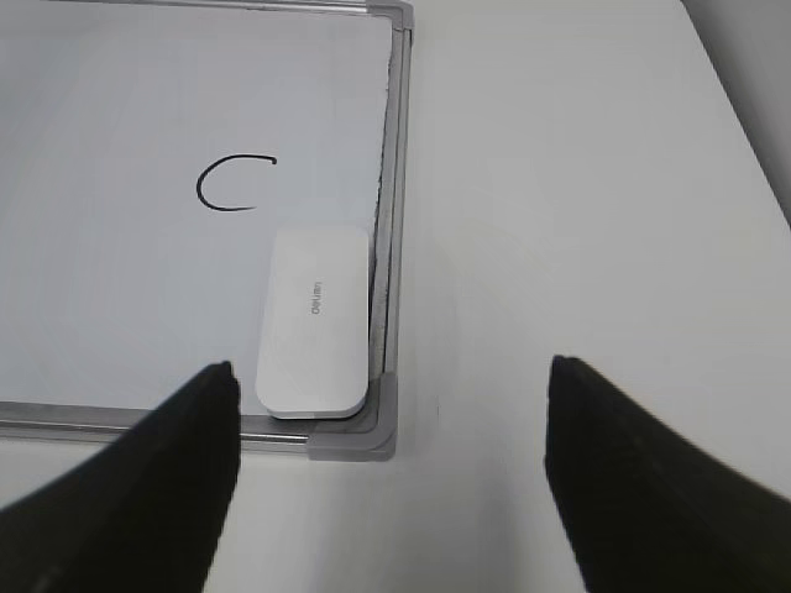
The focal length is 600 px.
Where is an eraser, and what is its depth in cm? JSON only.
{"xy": [314, 321], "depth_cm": 39.4}
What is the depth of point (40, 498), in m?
0.073
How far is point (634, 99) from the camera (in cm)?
55.6
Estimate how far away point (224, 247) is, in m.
0.431
